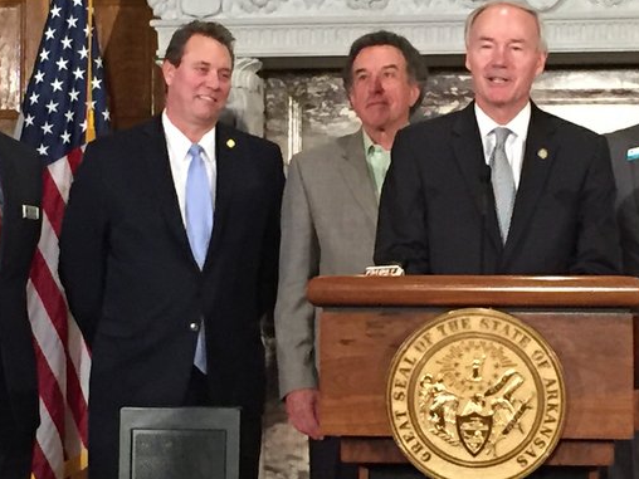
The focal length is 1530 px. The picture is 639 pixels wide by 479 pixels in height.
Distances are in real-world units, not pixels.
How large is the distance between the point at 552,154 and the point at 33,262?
2.11 meters

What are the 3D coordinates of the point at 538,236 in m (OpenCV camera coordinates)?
(0.43, 0.00, 2.96)

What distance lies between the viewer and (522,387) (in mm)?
2501

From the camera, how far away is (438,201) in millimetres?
2998

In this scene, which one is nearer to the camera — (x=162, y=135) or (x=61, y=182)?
(x=162, y=135)

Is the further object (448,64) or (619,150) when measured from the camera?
(448,64)

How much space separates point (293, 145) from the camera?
5.23 m

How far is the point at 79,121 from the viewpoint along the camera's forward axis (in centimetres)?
494

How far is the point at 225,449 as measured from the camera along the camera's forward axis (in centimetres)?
297

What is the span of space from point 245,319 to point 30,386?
0.64 m

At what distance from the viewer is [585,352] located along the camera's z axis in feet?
8.29

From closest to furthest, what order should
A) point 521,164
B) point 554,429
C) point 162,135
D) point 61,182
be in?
point 554,429 → point 521,164 → point 162,135 → point 61,182

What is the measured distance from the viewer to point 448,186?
118 inches

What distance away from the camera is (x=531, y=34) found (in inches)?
121

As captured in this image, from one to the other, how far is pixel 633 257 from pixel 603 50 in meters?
1.02

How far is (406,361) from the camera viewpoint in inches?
99.1

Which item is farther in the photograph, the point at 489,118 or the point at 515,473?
the point at 489,118

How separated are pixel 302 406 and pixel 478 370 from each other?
1.33 metres

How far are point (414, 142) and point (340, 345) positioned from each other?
0.64 meters

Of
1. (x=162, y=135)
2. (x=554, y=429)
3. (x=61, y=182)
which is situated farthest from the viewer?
(x=61, y=182)

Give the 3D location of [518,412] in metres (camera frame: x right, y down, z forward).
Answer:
(0.33, 0.29, 2.50)

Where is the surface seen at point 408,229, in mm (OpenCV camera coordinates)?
(174, -20, 2997)

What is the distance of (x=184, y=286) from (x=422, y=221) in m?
1.03
